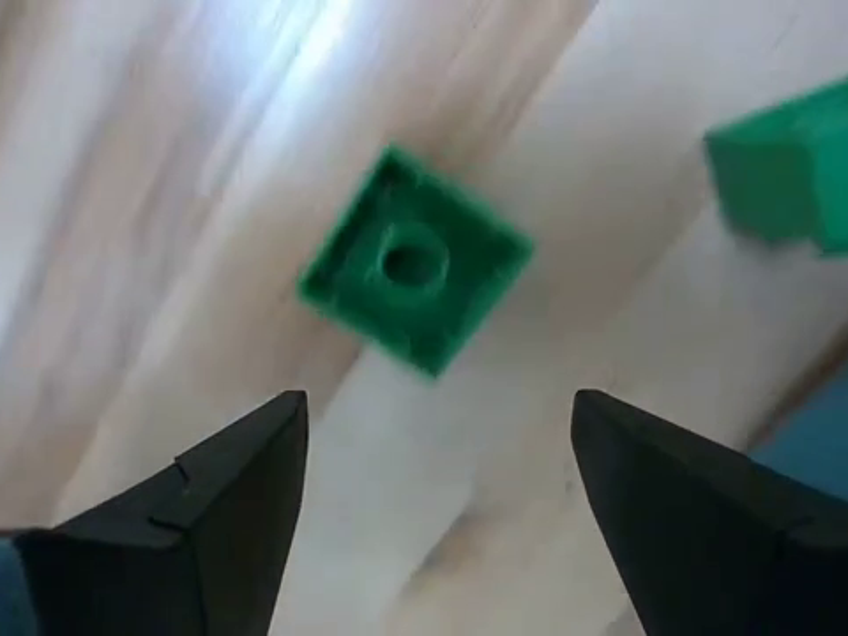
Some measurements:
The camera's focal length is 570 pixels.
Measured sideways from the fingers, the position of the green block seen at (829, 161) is 0.059 m right.
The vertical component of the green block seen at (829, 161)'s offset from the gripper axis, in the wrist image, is 0.049 m up.
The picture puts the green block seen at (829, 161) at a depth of 0.088 m.
